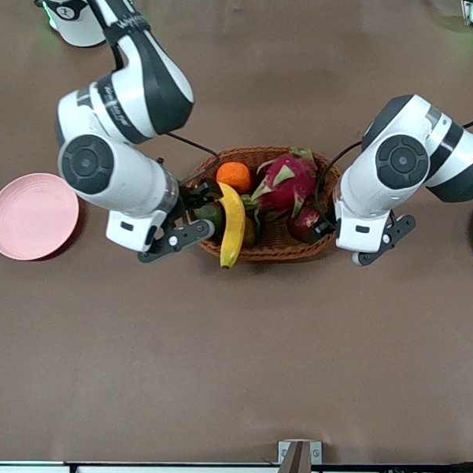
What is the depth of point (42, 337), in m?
1.05
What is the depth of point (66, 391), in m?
1.01
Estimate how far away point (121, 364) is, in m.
1.03
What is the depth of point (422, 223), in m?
1.11
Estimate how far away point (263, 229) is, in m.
1.10
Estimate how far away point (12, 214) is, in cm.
113.9
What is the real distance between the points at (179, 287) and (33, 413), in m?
0.36
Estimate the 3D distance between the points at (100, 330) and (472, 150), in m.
0.80
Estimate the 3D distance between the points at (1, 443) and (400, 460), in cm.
75.1
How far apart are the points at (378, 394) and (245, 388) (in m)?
0.26
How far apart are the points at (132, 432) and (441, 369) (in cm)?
60.6
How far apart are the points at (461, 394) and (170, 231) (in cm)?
64.1
